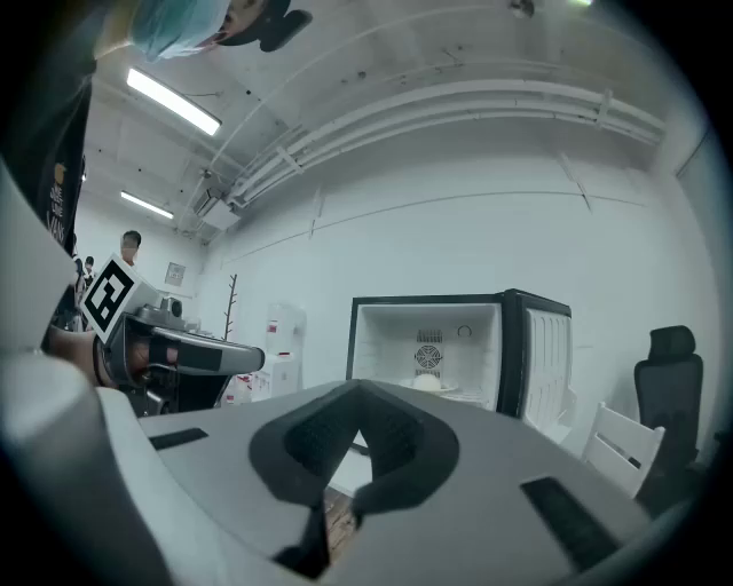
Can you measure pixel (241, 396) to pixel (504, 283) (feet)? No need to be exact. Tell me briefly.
8 feet or so.

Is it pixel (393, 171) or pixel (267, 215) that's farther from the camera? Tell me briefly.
pixel (267, 215)

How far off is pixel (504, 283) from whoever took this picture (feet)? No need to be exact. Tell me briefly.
I'd estimate 3 feet.

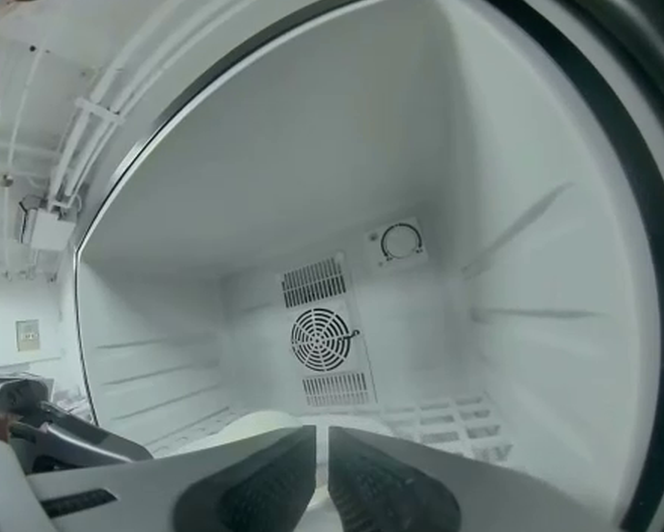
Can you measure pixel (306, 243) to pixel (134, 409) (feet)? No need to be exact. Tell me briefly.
1 foot or so.

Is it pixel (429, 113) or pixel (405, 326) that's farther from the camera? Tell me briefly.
pixel (405, 326)

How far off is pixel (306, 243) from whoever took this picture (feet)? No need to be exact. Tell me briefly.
I'd estimate 1 foot.

